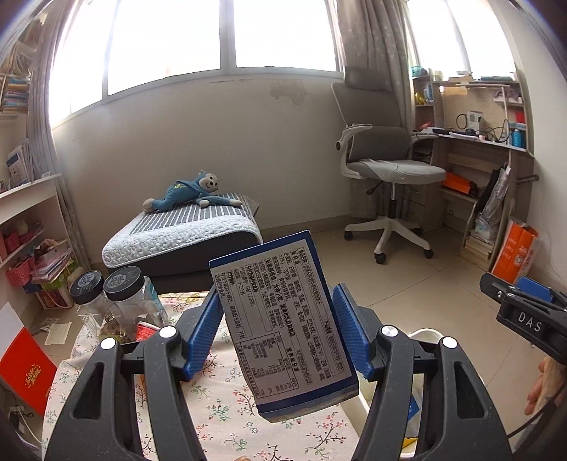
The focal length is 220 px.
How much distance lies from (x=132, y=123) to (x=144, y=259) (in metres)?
0.858

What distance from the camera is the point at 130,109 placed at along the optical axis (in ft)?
2.825

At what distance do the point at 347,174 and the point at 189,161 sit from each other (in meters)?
0.896

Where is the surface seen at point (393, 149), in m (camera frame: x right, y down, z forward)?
(0.705, -0.522, 1.139)

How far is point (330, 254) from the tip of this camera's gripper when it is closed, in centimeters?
109.8

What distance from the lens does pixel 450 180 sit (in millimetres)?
1122

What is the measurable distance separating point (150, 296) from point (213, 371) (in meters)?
0.190

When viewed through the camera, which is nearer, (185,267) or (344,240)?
(185,267)

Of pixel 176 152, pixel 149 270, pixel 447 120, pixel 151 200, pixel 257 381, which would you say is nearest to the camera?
pixel 257 381

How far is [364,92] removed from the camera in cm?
108.9

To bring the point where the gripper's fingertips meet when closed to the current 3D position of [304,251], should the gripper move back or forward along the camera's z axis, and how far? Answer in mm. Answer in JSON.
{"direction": "back", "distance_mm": 22}

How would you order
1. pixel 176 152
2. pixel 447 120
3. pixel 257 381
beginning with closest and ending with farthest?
pixel 257 381 < pixel 176 152 < pixel 447 120

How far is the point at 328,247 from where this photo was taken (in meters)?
1.256

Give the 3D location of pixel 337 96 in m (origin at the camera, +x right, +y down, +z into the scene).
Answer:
(0.338, -0.803, 1.062)

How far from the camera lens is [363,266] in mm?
1043

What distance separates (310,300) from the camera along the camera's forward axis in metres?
0.101

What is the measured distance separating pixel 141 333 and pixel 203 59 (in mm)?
1341

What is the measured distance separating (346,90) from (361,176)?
0.571m

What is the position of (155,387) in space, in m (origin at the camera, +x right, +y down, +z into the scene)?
(-0.038, 0.047, 0.046)

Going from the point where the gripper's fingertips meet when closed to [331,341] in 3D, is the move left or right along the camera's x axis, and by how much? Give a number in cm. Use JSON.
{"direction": "right", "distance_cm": 2.6}

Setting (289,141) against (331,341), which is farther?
(289,141)

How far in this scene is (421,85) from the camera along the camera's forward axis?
117.5cm

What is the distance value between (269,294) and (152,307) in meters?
0.381

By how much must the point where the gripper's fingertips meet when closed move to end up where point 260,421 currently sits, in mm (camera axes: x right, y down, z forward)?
(-27, 243, 106)

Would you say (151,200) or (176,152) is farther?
(176,152)

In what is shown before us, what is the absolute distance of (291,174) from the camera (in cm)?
129.1

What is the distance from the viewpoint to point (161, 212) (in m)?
0.851
